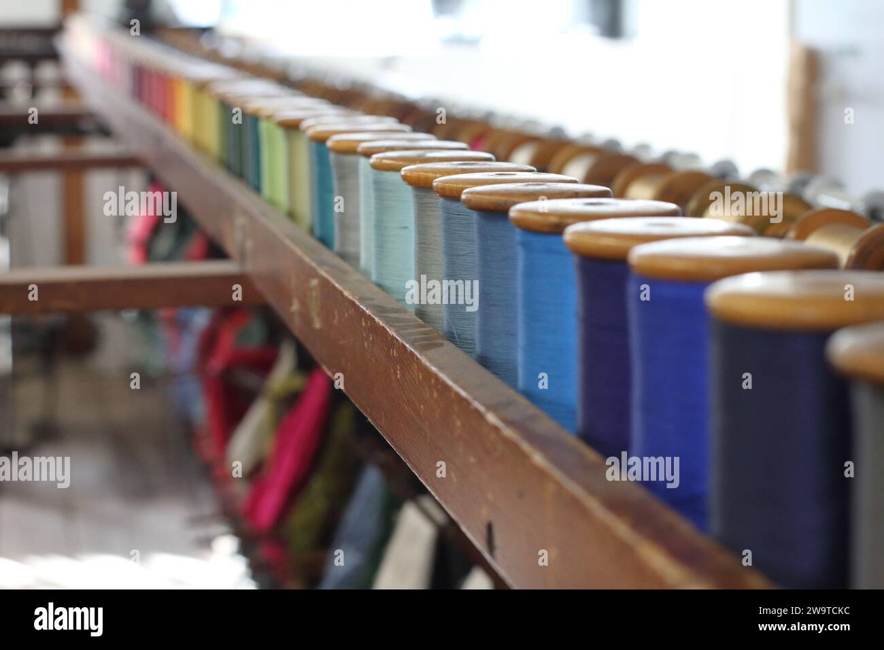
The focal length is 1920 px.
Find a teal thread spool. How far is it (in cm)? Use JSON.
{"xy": [506, 262], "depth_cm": 108.1}
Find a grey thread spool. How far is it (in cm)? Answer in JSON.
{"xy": [433, 224], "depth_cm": 120.3}
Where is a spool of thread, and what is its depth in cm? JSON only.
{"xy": [687, 349], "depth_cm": 91.1}
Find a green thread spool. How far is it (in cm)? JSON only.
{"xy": [401, 216], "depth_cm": 128.9}
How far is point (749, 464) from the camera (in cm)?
84.8
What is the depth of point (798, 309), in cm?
82.4
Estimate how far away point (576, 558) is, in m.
0.93
